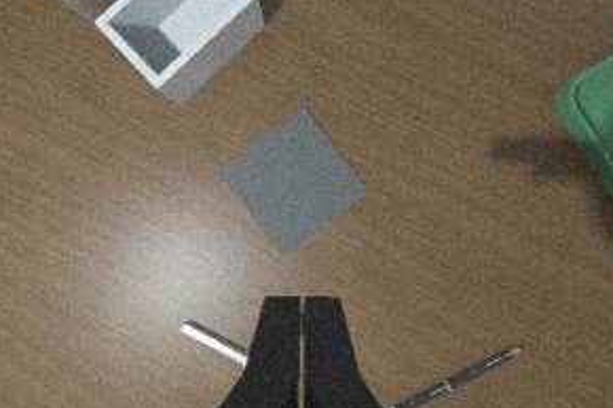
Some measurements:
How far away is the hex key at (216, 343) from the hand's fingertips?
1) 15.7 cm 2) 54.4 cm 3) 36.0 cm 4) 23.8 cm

4

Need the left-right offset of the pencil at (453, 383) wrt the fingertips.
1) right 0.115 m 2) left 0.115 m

1

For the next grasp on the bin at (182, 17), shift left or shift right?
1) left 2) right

1

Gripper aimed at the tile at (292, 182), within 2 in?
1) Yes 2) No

1

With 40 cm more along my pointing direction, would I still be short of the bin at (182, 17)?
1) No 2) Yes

1

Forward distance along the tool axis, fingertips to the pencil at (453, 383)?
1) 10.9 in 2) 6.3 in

2

